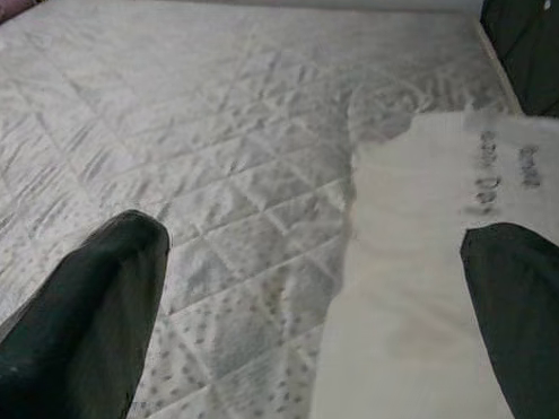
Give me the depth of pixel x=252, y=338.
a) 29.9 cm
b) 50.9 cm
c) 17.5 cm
b
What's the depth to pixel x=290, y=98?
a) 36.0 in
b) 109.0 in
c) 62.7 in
a
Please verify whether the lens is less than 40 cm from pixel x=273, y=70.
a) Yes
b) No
b
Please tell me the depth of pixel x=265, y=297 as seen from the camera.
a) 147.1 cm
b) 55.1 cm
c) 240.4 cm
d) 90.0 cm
b
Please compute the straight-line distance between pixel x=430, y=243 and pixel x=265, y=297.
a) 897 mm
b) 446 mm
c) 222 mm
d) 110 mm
c
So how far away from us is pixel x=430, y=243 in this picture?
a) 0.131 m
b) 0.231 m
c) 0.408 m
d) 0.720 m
c
